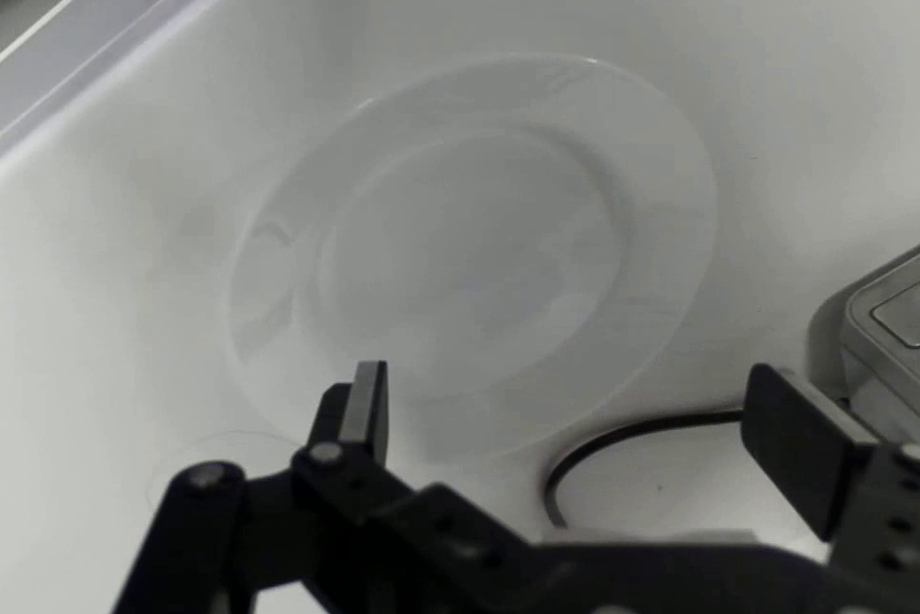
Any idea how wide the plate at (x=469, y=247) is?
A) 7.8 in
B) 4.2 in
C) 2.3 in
A

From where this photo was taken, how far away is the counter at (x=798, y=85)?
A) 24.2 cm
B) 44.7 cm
A

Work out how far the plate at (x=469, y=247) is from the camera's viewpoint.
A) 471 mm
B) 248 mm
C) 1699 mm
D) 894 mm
B

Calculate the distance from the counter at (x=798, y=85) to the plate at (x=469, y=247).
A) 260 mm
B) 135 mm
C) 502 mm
B

